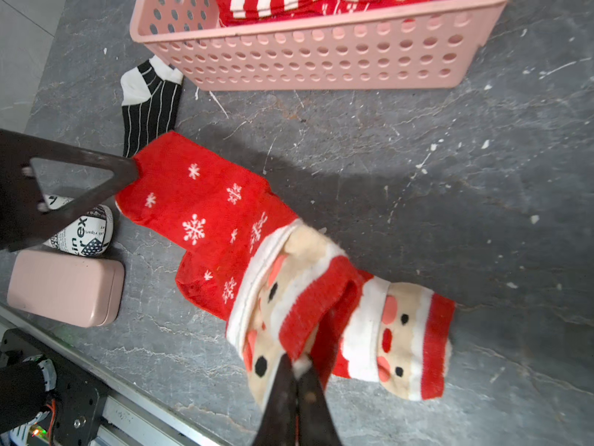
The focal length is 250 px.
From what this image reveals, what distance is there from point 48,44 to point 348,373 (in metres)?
0.74

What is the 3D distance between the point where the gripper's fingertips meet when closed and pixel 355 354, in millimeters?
116

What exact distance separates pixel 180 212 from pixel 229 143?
0.343 feet

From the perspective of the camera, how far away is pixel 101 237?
286mm

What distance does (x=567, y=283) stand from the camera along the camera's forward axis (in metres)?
0.17

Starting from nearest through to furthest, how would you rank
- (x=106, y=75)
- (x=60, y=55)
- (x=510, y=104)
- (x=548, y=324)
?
(x=548, y=324), (x=510, y=104), (x=106, y=75), (x=60, y=55)

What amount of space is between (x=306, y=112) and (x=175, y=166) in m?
0.13

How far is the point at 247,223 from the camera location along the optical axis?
201mm

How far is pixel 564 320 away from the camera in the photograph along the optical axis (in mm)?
165

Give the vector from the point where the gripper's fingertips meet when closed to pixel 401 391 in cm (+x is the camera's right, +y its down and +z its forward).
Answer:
(7.5, 6.5, 8.7)

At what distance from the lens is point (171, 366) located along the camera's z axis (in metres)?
0.26

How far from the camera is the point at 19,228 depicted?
149 millimetres

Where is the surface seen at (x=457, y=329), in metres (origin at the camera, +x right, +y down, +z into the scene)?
(0.120, 0.074, 0.183)

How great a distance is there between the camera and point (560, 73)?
18.5cm

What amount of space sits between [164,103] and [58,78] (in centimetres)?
25.4

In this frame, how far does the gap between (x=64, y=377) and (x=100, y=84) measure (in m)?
0.36

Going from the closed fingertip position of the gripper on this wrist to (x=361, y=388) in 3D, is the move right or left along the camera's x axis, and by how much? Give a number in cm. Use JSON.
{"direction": "right", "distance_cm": 4.9}

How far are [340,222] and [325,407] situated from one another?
0.552ft

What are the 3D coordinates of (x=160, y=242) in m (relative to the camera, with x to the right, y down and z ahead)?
(-0.155, 0.020, 0.287)

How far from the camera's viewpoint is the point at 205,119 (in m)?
0.29

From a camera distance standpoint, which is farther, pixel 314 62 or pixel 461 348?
pixel 314 62

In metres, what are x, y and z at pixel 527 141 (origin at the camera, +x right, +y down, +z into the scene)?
(0.174, -0.058, 0.185)

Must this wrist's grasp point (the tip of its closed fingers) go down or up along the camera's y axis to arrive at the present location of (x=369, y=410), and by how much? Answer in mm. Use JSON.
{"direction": "down", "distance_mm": 86}

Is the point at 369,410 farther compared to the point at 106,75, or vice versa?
the point at 106,75

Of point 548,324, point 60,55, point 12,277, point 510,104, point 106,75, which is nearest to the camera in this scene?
point 548,324

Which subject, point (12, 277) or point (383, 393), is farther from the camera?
point (12, 277)

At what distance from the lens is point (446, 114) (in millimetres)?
207
